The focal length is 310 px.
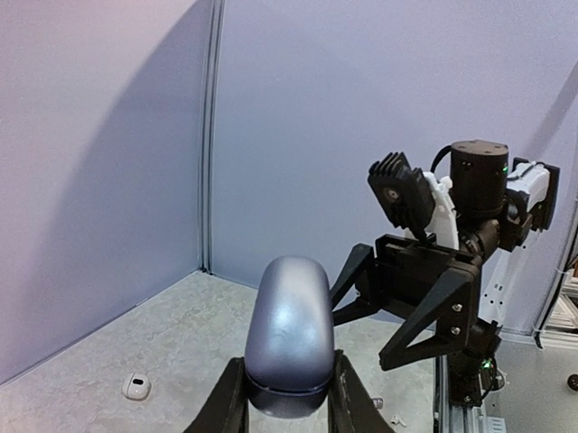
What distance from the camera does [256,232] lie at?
886mm

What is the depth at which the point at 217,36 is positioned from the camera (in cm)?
79.5

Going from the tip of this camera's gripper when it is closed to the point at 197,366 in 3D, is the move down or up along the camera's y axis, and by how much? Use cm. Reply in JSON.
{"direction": "down", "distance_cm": 24.7}

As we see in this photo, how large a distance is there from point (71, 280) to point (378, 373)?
65.6 centimetres

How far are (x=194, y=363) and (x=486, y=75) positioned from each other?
88.3 centimetres

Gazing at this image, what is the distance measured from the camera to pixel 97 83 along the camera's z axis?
1.657 feet

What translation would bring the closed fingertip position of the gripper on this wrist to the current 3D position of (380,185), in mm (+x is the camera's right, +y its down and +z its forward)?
(63, -71, 108)

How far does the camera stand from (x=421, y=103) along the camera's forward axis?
25.02 inches

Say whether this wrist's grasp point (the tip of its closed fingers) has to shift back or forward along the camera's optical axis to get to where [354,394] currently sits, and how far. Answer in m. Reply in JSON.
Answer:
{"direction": "back", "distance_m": 0.023}

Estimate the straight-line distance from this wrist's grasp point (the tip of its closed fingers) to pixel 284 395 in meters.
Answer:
0.018

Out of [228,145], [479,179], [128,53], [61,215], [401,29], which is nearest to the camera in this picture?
[479,179]

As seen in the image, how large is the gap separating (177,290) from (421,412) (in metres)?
0.662

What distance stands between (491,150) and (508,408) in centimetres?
52.8

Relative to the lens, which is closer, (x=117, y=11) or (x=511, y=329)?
(x=117, y=11)

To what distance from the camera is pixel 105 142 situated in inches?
22.06

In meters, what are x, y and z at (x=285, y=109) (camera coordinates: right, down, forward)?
(-0.002, -0.267, 0.773)

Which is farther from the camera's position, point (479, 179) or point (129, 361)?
point (129, 361)

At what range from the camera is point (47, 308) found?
18.28 inches

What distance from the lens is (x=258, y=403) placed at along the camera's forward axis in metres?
0.079

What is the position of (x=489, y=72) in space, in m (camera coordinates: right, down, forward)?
(0.465, -0.320, 0.551)

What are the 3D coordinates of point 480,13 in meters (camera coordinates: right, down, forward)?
(0.456, -0.466, 0.520)

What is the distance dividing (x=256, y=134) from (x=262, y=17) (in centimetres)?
34.1

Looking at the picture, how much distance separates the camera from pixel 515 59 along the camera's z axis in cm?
51.5

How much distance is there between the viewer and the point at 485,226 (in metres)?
0.250

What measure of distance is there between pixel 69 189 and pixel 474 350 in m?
0.837

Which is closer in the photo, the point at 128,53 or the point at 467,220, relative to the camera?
the point at 467,220

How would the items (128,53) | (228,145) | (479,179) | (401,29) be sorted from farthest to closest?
(228,145) > (401,29) > (128,53) > (479,179)
